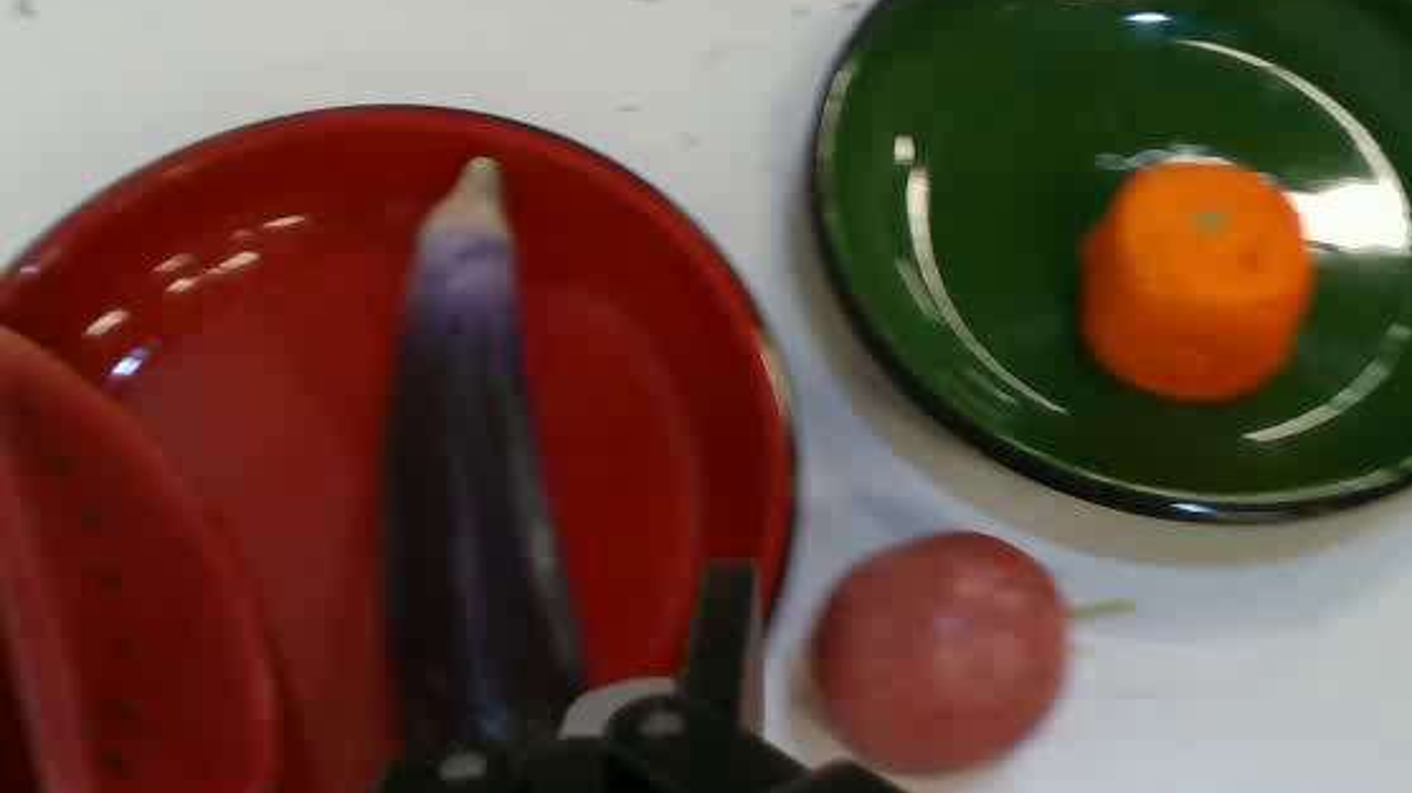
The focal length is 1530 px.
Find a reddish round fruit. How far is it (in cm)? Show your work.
Location: (939, 649)
Opposite edges: (823, 694), (1066, 613)
Apparent size = √((1066 − 823)² + (694 − 613)²) = 256 px
Real size ≈ 6.3 cm
Depth = focal length × real size ÷ apparent size = 1530 × 6.3 ÷ 256 = 37.7 cm
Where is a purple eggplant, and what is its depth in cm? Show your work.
Location: (487, 657)
Opposite edges: (386, 469), (537, 451)
Apparent size = √((537 − 386)² + (469 − 451)²) = 152 px
Real size ≈ 4.1 cm
Depth = focal length × real size ÷ apparent size = 1530 × 4.1 ÷ 152 = 41.3 cm
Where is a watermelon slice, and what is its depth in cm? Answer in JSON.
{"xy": [138, 657], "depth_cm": 36.0}
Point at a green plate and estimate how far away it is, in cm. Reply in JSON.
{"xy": [1083, 41], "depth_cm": 50.5}
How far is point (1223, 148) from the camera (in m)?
0.488
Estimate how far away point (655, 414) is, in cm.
44.6
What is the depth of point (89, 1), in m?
0.530
